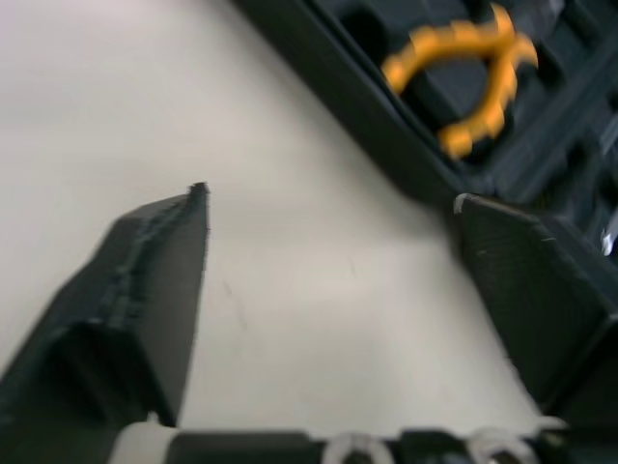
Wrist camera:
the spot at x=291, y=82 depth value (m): 0.154
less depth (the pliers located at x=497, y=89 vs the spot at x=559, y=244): spot at x=559, y=244
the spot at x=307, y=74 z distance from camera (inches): 6.2
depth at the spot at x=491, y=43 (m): 0.165
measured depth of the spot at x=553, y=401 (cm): 6.4
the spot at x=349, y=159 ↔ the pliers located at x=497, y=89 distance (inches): 2.7
